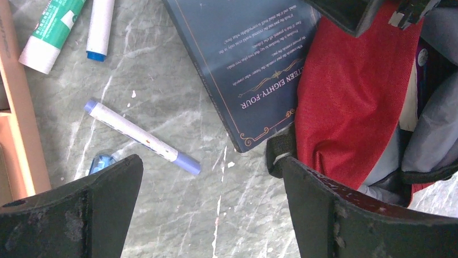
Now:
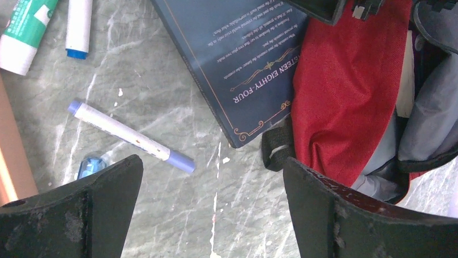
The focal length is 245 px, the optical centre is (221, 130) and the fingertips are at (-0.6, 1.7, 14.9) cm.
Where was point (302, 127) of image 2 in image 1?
[305, 134]
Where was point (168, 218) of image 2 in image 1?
[172, 219]
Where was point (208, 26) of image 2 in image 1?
[220, 35]
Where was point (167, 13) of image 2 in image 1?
[182, 21]
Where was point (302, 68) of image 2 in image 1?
[307, 77]
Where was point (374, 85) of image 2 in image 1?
[380, 96]
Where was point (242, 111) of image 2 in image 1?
[248, 117]
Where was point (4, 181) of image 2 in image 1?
[23, 173]
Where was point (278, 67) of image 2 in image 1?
[285, 76]
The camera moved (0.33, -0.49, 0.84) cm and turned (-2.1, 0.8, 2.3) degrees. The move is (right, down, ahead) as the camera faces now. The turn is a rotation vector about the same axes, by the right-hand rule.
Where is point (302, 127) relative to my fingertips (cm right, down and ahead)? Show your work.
Same point in image 1: (305, 134)
Lens distortion: small
With the camera's turn undone = (305, 134) rotated by (2.1, -0.8, -2.3) degrees = (301, 122)
Disparity in y = 122 - 127 = -5 px, too small to triangulate
Depth by eye: about 25.9 cm
Right of the camera = (x - centre x) * depth / focal length = (302 - 221) * 25.9 / 245 = 8.6 cm
Down from the camera = (y - centre y) * depth / focal length = (127 - 130) * 25.9 / 245 = -0.3 cm
Offset = (right, down, depth) - fingertips = (8.6, -0.3, 25.9) - (-0.6, 1.7, 14.9) = (9.2, -2.0, 11.0) cm
Between the fingers? no
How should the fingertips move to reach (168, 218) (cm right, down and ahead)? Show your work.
Same point in image 1: (172, 219)
Lens distortion: small
With the camera's turn undone = (172, 219) rotated by (2.1, -0.8, -2.3) degrees = (172, 211)
Disparity in y = 211 - 218 = -7 px, too small to triangulate
Depth by eye: about 25.6 cm
Right of the camera = (x - centre x) * depth / focal length = (168 - 221) * 25.6 / 245 = -5.5 cm
Down from the camera = (y - centre y) * depth / focal length = (218 - 130) * 25.6 / 245 = 9.2 cm
Offset = (right, down, depth) - fingertips = (-5.5, 9.2, 25.6) - (-0.6, 1.7, 14.9) = (-4.9, 7.5, 10.7) cm
Between the fingers? no
